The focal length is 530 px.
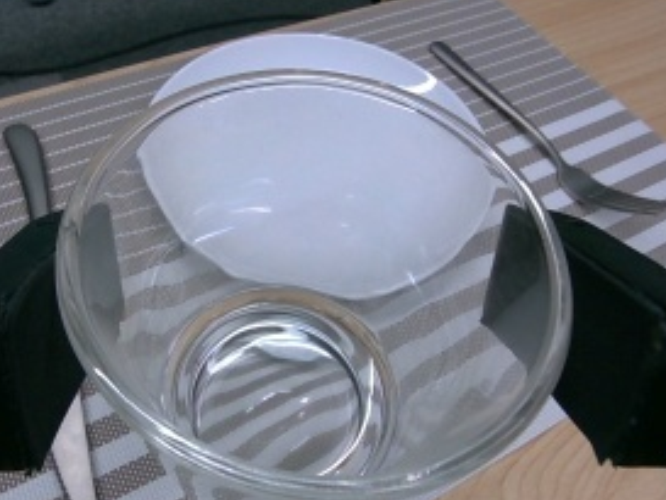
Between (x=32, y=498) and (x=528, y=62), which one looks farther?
(x=528, y=62)

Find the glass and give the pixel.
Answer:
[293,391]

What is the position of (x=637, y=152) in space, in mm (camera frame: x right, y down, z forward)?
(196, -63, 367)

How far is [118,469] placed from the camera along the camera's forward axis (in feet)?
0.69

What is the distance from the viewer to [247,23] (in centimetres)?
139.8

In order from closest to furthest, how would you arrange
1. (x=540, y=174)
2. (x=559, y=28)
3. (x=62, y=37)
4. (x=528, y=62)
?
(x=540, y=174), (x=528, y=62), (x=559, y=28), (x=62, y=37)

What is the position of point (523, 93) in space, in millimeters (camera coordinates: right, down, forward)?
(130, -108, 383)

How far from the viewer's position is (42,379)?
75 mm

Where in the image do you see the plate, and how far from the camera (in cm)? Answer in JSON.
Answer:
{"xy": [293, 54], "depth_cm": 34.5}

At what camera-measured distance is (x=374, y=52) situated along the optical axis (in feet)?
1.15

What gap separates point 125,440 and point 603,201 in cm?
28.9

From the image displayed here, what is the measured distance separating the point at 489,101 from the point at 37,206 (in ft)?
0.95

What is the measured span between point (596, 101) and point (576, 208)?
0.11 metres

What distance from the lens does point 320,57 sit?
34.7 cm

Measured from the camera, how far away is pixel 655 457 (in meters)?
0.08

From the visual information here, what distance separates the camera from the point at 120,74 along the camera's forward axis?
13.11 inches

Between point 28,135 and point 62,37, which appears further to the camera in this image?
point 62,37

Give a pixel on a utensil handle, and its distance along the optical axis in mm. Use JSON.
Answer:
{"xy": [25, 162], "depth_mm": 276}

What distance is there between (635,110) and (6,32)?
1.41 metres

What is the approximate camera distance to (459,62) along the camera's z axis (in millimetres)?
382
